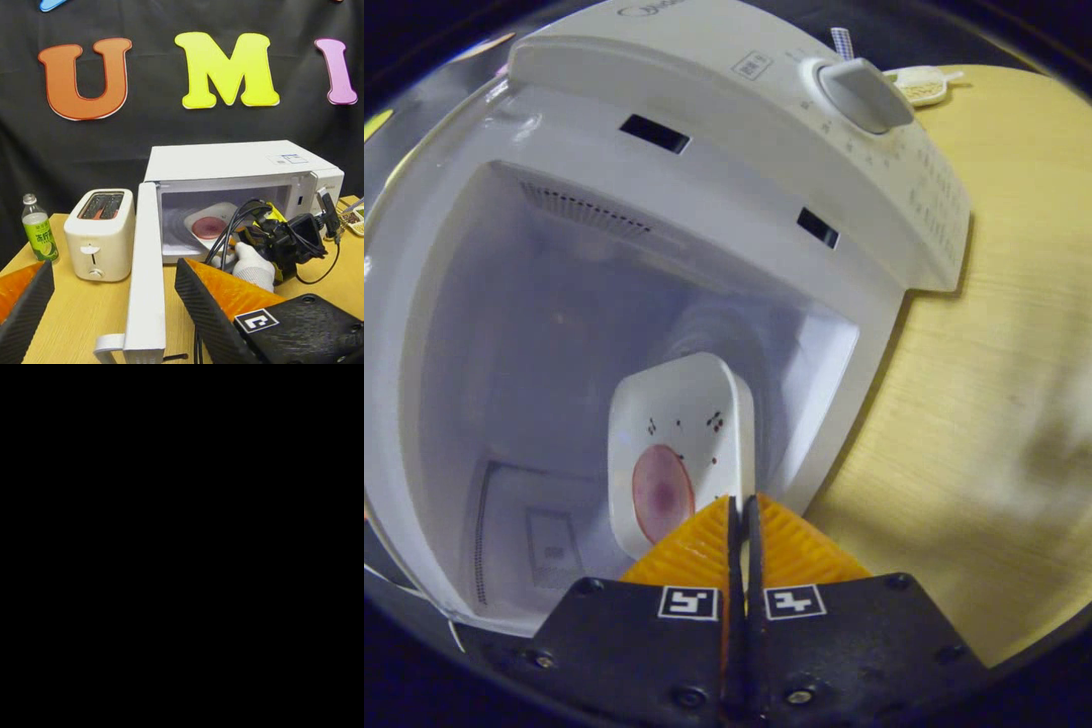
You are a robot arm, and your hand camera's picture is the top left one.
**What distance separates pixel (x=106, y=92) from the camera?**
Depth: 67.4 centimetres.

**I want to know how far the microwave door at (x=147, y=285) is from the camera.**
Approximately 19.4 centimetres.

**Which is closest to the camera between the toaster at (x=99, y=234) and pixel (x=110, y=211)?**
The toaster at (x=99, y=234) sits closer.

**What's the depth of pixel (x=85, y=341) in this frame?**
About 31.5 centimetres from the camera.

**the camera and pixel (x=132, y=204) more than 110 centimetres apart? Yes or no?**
No.

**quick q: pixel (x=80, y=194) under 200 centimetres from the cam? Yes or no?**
Yes.

